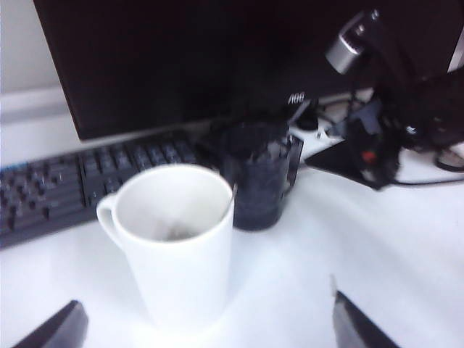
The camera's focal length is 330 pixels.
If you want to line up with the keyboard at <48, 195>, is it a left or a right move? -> left
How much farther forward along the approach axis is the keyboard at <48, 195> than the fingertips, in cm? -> approx. 25.6cm
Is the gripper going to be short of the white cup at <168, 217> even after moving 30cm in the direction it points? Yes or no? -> no
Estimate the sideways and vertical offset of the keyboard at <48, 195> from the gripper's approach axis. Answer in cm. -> left: 21.2cm and down: 12.6cm
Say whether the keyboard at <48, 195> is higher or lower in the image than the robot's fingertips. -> higher
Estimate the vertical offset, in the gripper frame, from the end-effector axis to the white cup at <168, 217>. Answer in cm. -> down: 9.0cm
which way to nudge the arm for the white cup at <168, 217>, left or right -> left
